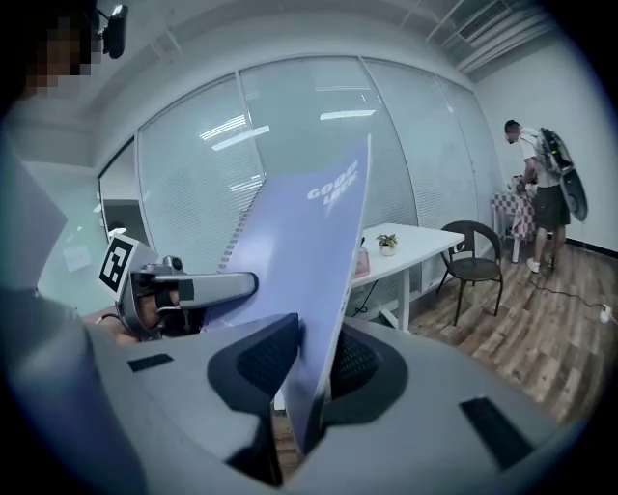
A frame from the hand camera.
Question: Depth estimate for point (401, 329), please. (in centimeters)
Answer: Roughly 81.7 centimeters.

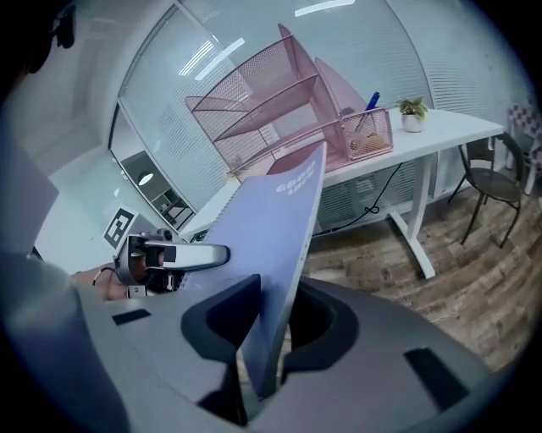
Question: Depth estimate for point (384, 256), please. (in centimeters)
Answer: Roughly 66.2 centimeters.

